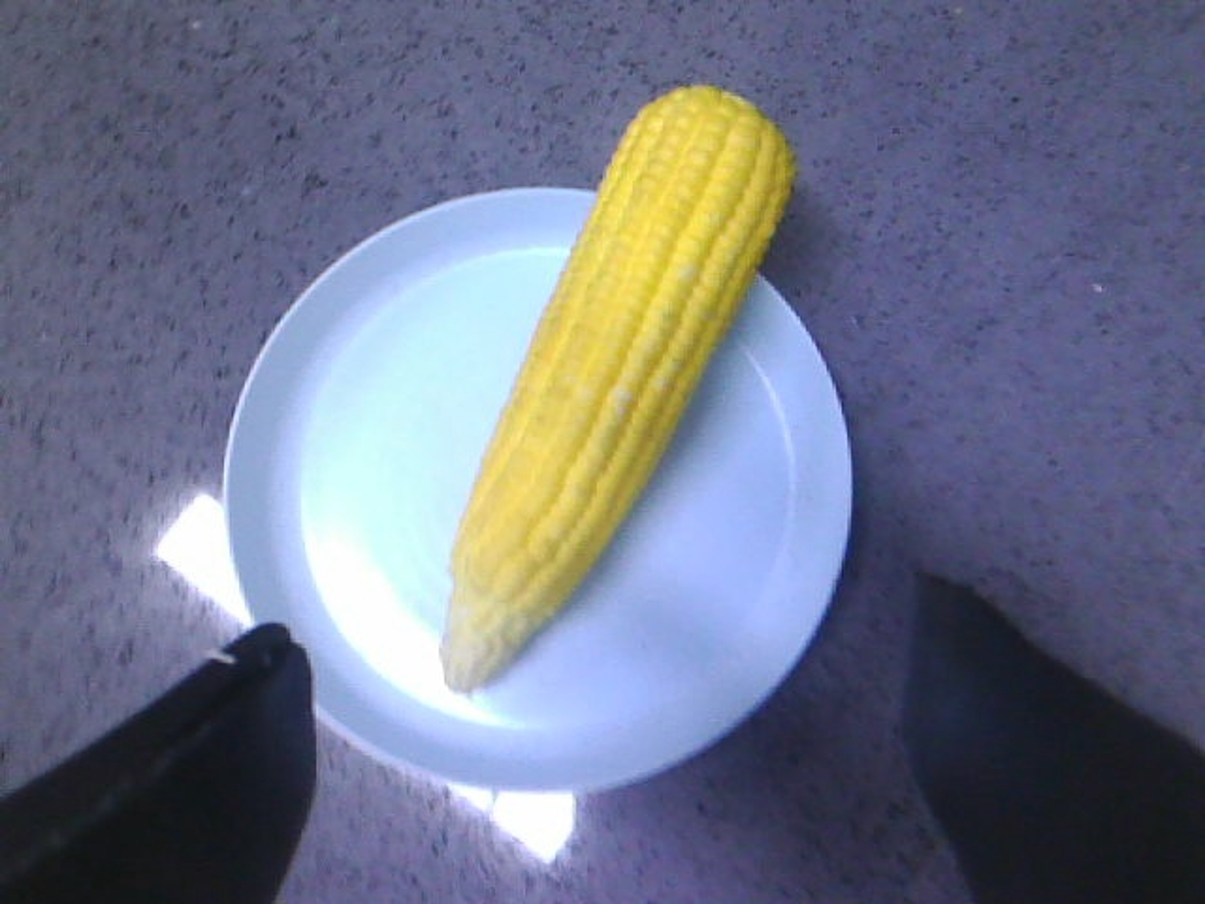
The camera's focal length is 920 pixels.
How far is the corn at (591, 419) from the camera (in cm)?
25.4
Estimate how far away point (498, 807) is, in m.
0.28
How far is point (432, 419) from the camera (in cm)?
29.5
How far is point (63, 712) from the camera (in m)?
0.28
